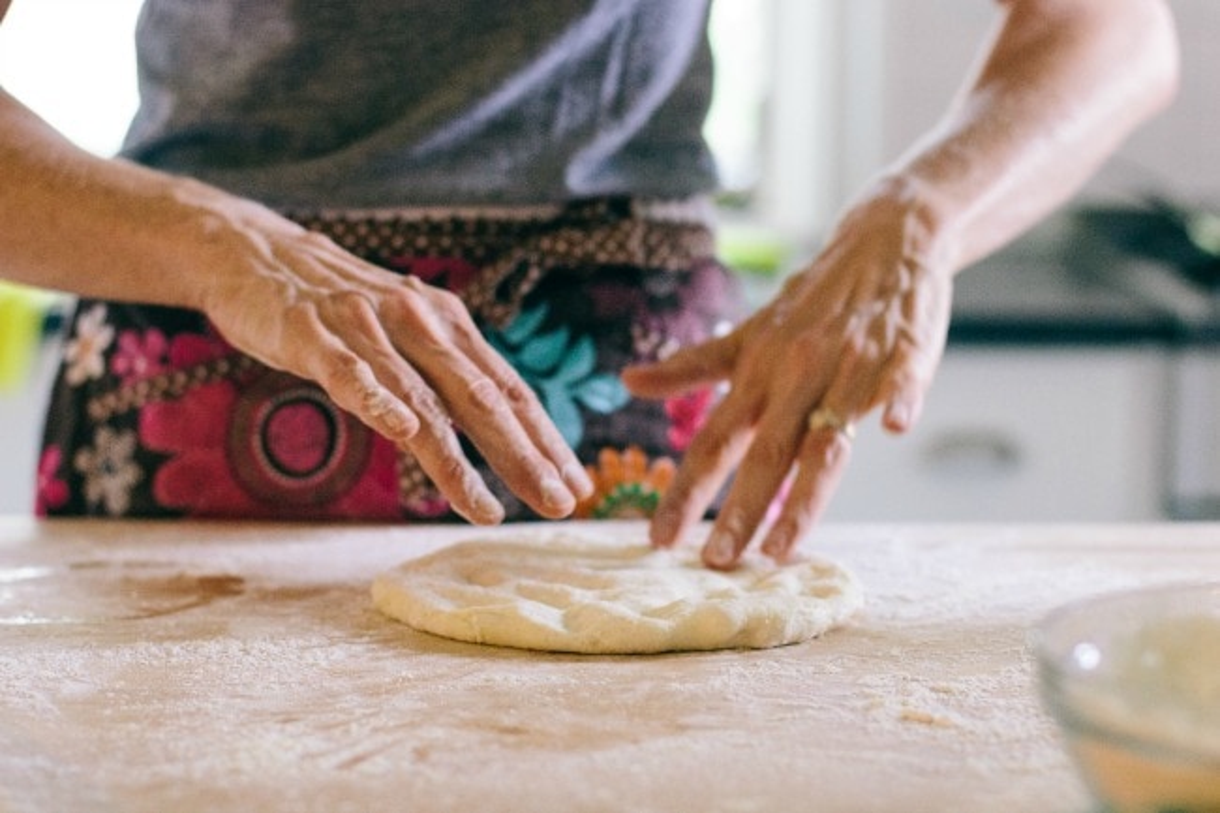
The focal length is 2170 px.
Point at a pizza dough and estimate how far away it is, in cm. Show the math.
Pixel: (612, 598)
Edge pixels: (372, 590), (860, 605)
Apparent size = √((860 - 372)² + (605 - 590)²) = 488 px
Real size ≈ 21.5 cm
Depth = focal length · real size / apparent size = 2170 · 21.5 / 488 = 95.6 cm
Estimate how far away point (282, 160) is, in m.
1.16
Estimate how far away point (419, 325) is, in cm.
98.4
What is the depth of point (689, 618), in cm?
91.3
